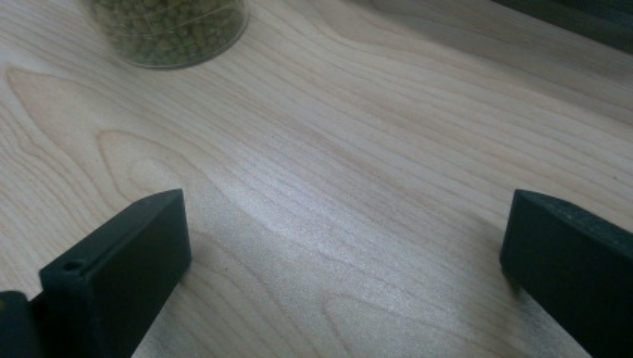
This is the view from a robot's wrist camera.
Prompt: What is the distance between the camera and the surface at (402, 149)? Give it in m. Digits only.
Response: 0.101

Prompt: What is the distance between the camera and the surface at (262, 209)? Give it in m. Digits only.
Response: 0.092

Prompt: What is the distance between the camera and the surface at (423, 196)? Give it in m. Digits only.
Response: 0.093

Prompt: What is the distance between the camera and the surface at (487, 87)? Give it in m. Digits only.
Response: 0.112

